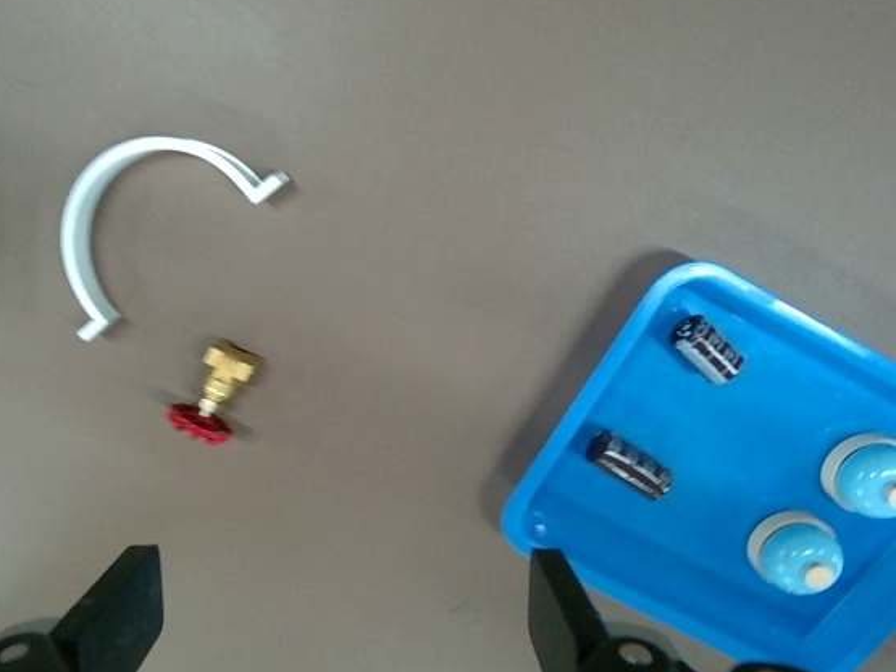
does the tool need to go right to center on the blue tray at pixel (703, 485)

yes

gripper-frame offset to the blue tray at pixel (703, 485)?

right by 0.269 m, down by 0.082 m and forward by 0.337 m

